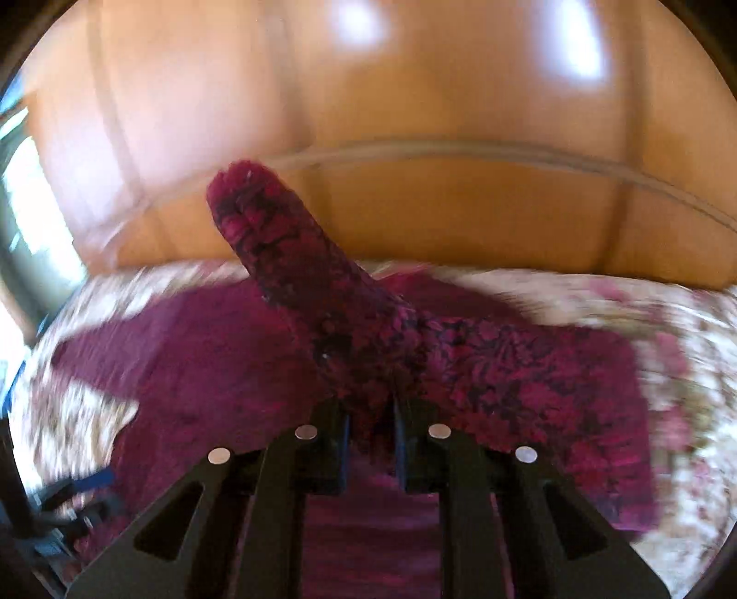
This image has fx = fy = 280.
the spot at pixel (176, 404) camera range: 22 centimeters
the spot at pixel (314, 102) depth (from camera): 24 centimeters
the spot at pixel (434, 439) depth: 7 centimeters
the spot at pixel (427, 230) distance from viewpoint: 33 centimeters
camera-to-spot at pixel (576, 118) distance: 18 centimeters
the spot at pixel (508, 339) range from camera: 21 centimeters
